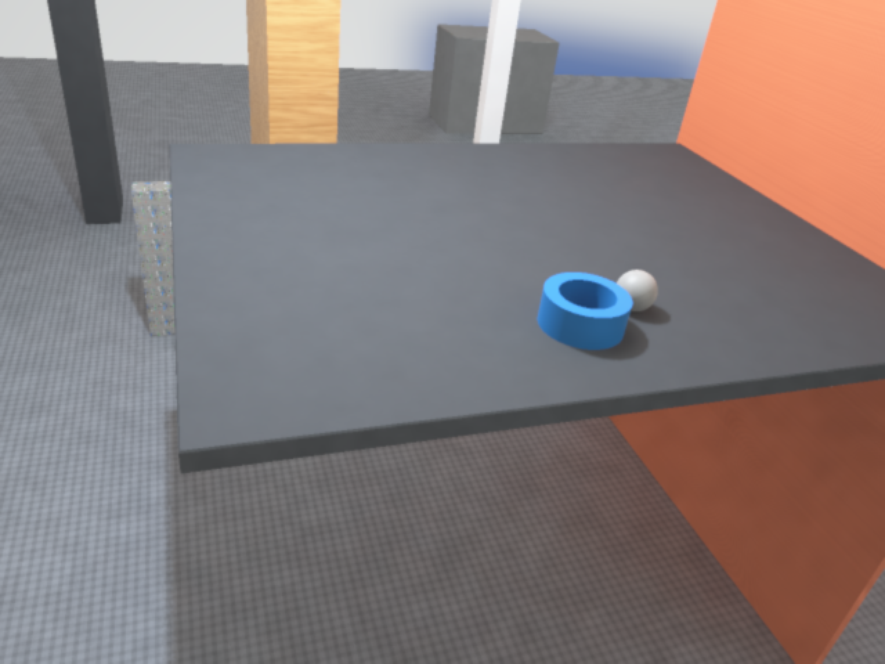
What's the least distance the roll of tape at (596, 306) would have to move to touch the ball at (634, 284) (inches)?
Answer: 0.6
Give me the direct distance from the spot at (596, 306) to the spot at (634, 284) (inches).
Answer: 2.3
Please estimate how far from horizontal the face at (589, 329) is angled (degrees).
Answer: 90
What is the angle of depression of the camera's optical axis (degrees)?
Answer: 33
